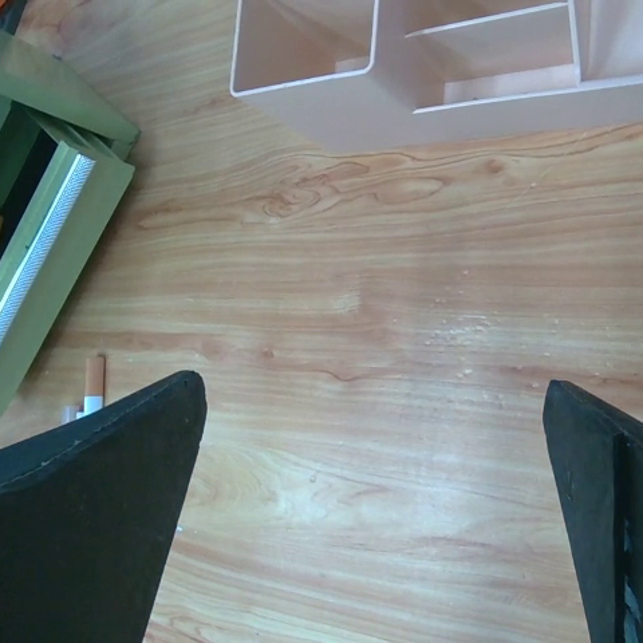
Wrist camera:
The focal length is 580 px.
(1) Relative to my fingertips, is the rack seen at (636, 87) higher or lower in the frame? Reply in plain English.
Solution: The rack seen at (636, 87) is higher in the frame.
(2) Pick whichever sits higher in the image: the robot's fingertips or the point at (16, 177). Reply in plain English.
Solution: In the image, the point at (16, 177) appears higher than the robot's fingertips.
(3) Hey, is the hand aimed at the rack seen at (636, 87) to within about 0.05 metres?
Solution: no
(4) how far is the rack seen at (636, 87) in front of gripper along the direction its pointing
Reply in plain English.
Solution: 0.154 metres along the approach axis.
